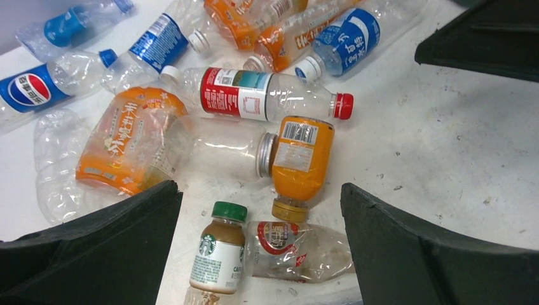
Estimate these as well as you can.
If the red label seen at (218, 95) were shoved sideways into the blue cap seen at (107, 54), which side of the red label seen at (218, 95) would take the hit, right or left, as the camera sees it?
left
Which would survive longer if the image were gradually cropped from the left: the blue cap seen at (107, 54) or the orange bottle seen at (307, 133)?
the orange bottle
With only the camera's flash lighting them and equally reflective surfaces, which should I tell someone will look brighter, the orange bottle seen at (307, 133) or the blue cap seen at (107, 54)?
the orange bottle
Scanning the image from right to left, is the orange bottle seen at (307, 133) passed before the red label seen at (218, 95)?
yes
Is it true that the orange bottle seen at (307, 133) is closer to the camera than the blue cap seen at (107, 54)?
yes
